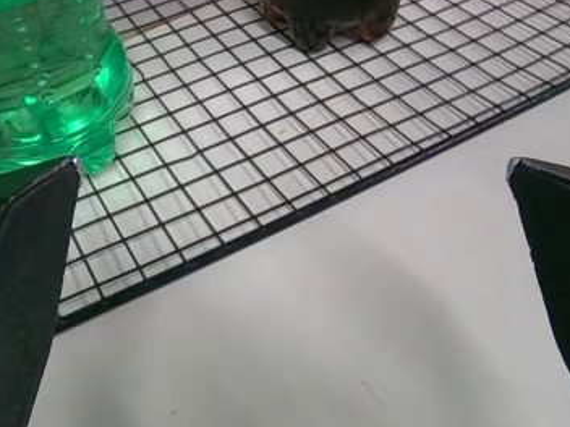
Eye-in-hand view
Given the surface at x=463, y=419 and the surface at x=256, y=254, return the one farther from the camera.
the surface at x=256, y=254

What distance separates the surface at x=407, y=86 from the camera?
Looks like 24.1cm.

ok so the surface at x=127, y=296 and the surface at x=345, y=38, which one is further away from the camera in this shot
The surface at x=345, y=38, by depth.

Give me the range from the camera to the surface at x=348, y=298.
The camera is 18.0cm from the surface at x=348, y=298.

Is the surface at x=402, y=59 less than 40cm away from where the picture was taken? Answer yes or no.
yes

